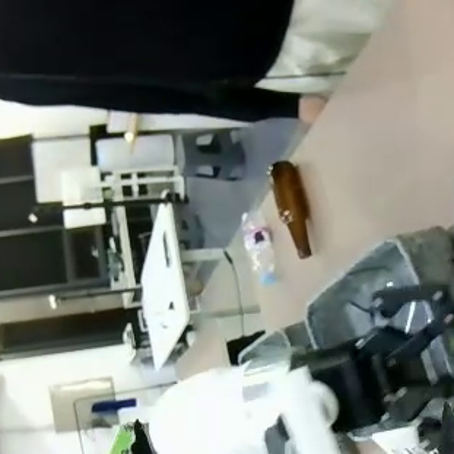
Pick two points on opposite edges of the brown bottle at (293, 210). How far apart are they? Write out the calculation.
Real span ≈ 19.1 cm
Edges: (281, 161), (305, 257)
Span in pixels = √((305 − 281)² + (257 − 161)²) = 99 px
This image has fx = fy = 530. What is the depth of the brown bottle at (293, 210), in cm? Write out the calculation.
Depth = focal length × real span / span in pixels = 530 × 19.1 / 99 = 102.3 cm
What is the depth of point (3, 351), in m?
5.617
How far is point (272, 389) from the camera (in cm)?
38.6
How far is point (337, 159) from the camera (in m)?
0.860
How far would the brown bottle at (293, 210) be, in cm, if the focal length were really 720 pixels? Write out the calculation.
Depth = focal length × real span / span in pixels = 720 × 19.1 / 99 = 138.9 cm
